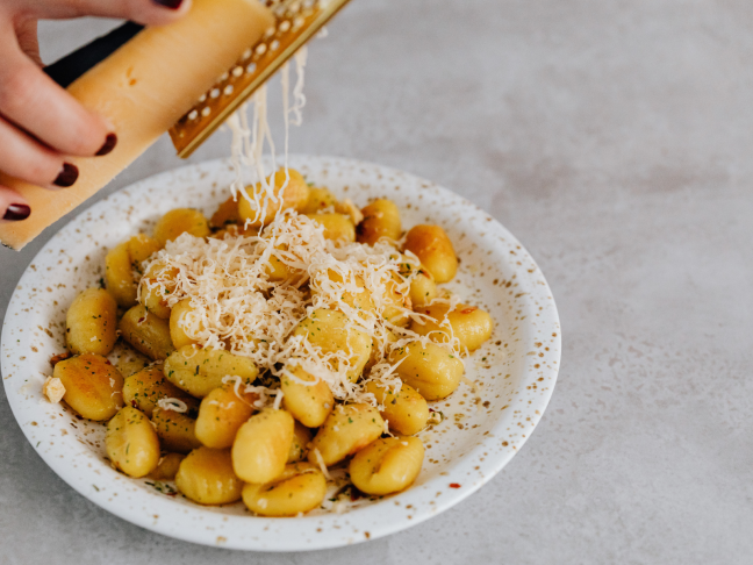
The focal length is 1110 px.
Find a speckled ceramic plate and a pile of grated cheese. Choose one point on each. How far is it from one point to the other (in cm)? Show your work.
Speckled ceramic plate: at (452, 444), depth: about 42.1 cm
Pile of grated cheese: at (285, 305), depth: about 43.8 cm
Offset in the image plane: about 8.3 cm
Depth offset = 43.8 - 42.1 = 1.7 cm
Straight-line distance = sqrt(offset in the image plane^2 + depth offset^2) = sqrt(8.3^2 + 1.7^2) = 8.5 cm
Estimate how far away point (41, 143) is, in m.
0.376
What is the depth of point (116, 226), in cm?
50.4
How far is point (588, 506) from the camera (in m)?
0.431
